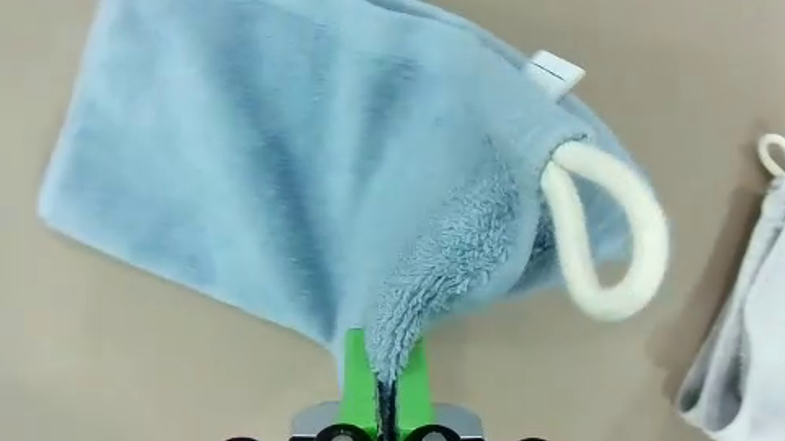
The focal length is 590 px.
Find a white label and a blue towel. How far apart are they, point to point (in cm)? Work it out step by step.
White label: at (570, 74), depth ≈ 28.4 cm
Blue towel: at (301, 142), depth ≈ 28.4 cm
Difference in the image plane ≈ 13.8 cm
Depth difference = 28.4 - 28.4 = 0.0 cm
Straight-line distance = √(difference in the image plane² + depth difference²) = √(13.8² + 0.0²) = 13.8 cm
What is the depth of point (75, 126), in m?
0.280
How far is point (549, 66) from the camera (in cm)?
28.4
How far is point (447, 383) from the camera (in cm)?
31.8
